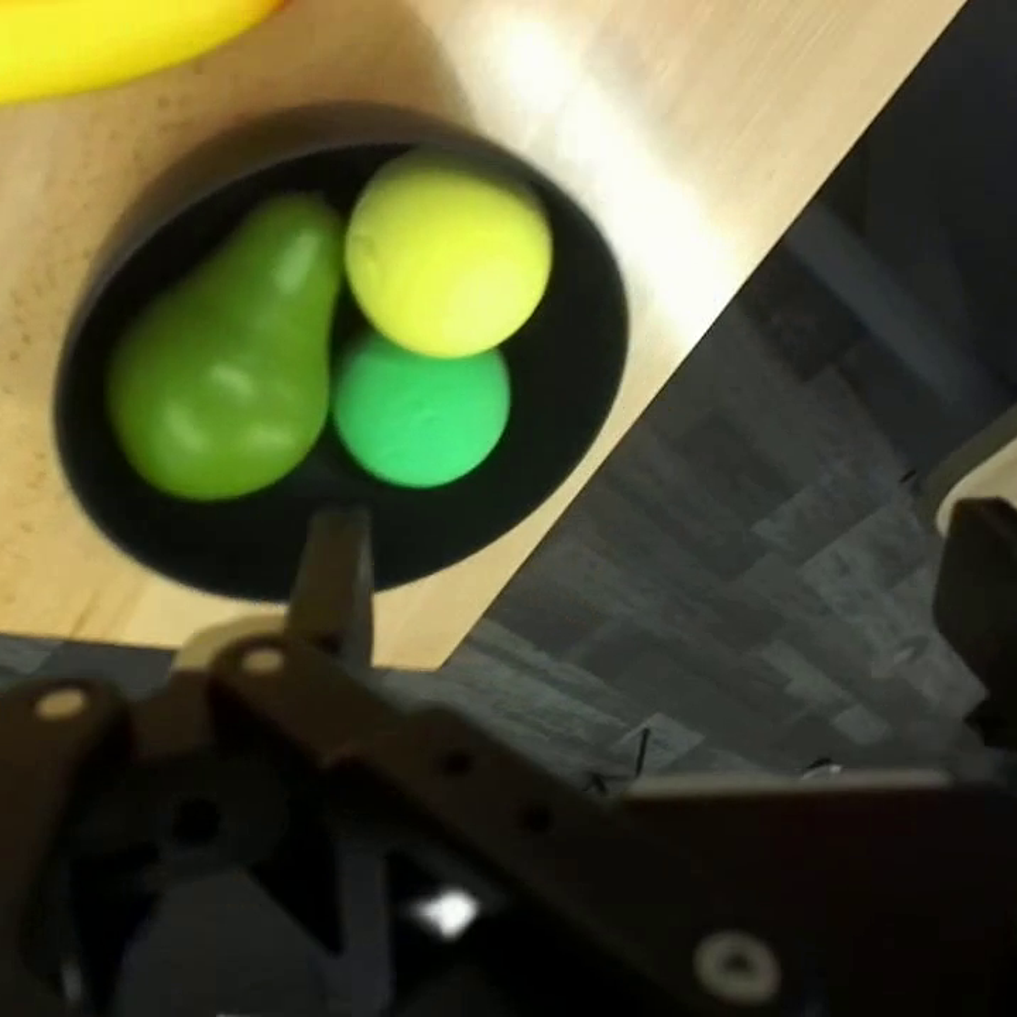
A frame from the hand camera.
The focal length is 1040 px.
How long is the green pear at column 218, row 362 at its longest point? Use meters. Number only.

0.084

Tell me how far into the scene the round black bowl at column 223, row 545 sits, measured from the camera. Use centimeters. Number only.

36.2

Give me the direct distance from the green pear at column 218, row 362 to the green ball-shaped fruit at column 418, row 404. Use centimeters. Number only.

6.2

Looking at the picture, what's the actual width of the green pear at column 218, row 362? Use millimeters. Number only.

59

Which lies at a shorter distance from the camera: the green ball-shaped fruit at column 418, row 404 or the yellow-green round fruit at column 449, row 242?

yellow-green round fruit

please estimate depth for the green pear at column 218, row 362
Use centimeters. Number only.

29.8

